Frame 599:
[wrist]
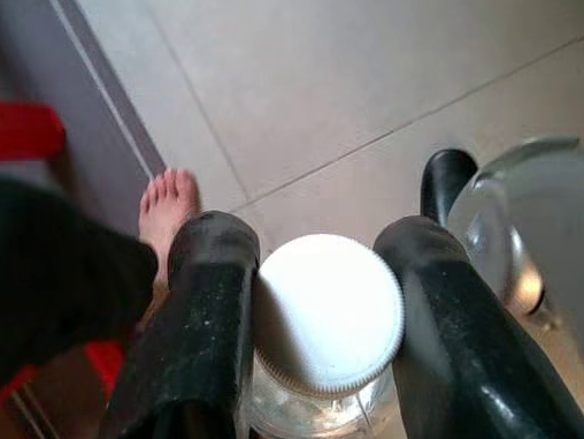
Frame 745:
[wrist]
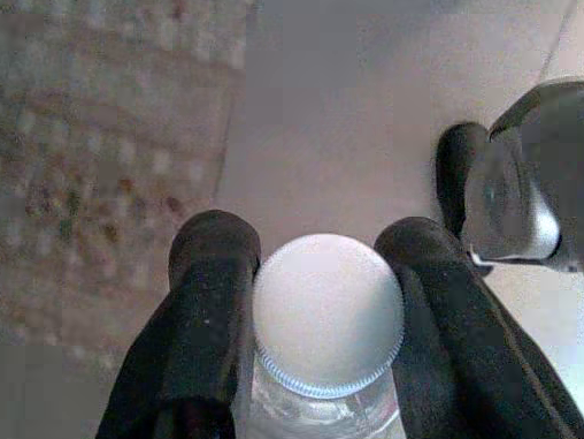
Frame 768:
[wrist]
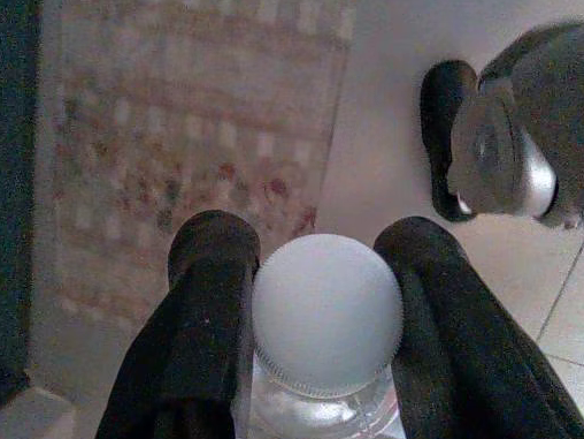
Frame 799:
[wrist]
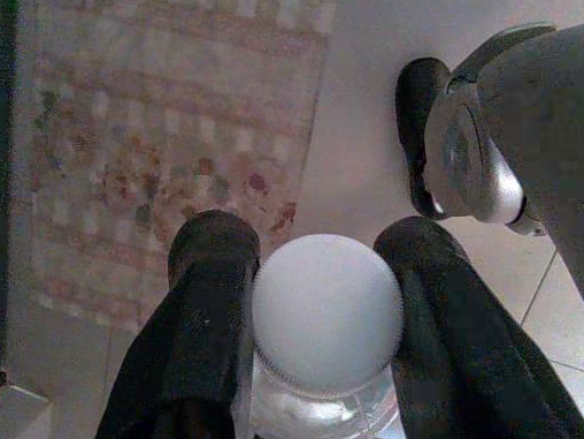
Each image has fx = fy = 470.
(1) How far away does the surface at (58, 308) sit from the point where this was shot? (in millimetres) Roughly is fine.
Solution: Around 770 millimetres
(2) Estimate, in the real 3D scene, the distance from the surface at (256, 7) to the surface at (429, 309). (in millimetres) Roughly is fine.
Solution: Around 571 millimetres
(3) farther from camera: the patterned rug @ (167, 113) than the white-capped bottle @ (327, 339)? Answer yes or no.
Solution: Yes
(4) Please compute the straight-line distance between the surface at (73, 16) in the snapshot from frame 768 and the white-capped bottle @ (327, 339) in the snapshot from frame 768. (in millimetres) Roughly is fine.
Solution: Around 686 millimetres
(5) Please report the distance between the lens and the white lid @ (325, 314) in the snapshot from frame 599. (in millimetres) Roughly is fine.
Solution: Around 79 millimetres
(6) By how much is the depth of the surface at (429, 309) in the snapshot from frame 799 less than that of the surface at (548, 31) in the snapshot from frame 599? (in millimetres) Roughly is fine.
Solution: 478 millimetres
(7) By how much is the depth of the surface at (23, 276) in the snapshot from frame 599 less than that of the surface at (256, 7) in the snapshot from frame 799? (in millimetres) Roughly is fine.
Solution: 315 millimetres
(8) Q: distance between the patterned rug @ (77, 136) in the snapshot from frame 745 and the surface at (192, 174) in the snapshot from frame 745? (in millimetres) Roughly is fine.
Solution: Around 179 millimetres
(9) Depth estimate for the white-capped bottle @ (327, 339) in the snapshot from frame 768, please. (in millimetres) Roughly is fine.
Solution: Around 78 millimetres
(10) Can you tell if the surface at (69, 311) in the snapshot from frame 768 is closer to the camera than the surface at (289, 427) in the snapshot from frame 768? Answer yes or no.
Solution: No
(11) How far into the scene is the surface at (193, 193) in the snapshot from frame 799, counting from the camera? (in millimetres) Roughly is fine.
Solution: Around 661 millimetres
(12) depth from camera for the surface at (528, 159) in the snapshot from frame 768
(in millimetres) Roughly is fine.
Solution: Around 236 millimetres
